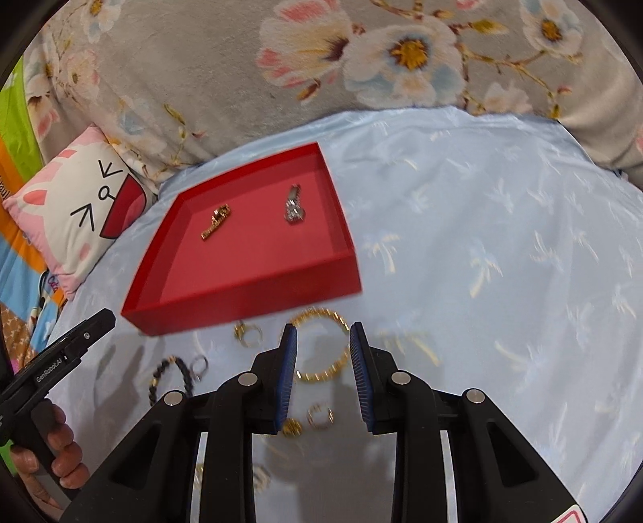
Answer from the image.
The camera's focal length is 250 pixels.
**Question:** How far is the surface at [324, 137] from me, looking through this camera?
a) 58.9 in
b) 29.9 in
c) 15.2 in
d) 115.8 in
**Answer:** c

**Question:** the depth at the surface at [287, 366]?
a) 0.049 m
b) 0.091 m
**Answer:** b

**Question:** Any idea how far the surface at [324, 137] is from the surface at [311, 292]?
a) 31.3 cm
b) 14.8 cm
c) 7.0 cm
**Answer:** a

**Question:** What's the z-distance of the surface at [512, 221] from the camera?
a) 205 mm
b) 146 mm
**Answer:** a

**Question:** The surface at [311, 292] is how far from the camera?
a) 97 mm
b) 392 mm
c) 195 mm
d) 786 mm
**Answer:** c

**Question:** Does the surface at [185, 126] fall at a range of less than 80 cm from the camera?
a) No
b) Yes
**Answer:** b

